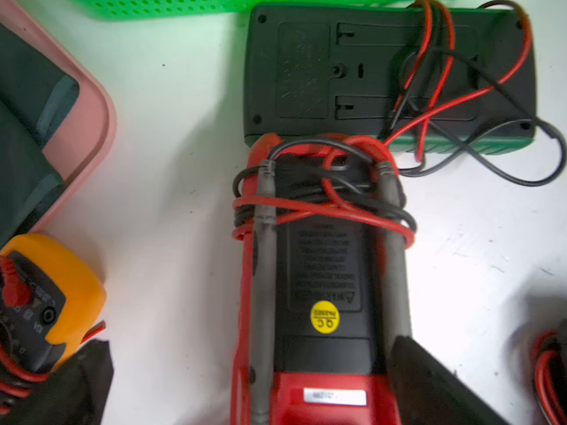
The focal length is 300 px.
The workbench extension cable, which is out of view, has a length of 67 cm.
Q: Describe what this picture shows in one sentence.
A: Several multimeters with red and black leads lie on a white surface, with part of a pink tray holding dark fabric-like items at the left and a bright green plastic item at the top, while dark gripper fingers show at the bottom.
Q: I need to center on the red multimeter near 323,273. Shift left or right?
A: right
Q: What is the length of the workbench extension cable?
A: The workbench extension cable is 67 cm long.
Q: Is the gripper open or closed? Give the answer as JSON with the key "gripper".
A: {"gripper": "open"}
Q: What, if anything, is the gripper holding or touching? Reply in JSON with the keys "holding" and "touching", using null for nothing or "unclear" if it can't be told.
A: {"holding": null, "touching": "unclear"}
